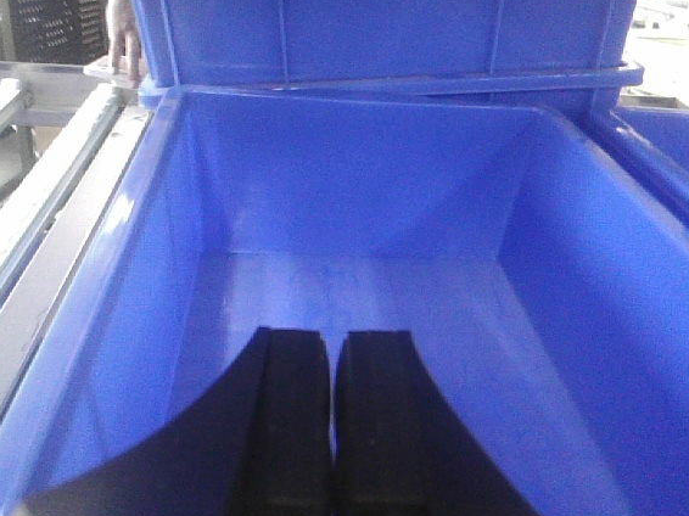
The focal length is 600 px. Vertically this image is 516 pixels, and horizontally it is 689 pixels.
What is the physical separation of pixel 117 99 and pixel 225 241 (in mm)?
448

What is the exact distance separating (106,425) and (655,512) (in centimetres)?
32.4

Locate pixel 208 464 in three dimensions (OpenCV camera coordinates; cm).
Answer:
(-1.6, 2.5, 7.2)

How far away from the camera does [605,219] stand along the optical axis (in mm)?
437

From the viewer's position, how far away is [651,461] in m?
0.39

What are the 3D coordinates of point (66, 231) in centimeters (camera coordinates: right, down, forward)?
(-26.0, -2.4, 55.2)

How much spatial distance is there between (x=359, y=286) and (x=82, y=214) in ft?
0.92

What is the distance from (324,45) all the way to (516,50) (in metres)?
0.17

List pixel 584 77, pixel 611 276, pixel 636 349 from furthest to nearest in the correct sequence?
1. pixel 584 77
2. pixel 611 276
3. pixel 636 349

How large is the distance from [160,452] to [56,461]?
0.596ft

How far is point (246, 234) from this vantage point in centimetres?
57.5

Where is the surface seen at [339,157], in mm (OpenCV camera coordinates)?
(-5, -92, 546)

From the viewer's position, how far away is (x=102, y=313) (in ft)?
0.91

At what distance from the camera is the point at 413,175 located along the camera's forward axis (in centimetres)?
56.3

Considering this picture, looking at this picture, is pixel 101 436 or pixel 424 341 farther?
pixel 424 341

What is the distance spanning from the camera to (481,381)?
49.2cm

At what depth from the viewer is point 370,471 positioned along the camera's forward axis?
3.09 inches

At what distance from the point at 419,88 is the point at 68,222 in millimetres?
354

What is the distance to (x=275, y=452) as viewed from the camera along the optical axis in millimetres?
82

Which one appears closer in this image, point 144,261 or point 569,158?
point 144,261

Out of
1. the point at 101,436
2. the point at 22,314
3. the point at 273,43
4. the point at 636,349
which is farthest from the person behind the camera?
the point at 273,43

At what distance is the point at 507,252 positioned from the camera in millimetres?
601

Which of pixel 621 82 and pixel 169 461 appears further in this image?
pixel 621 82
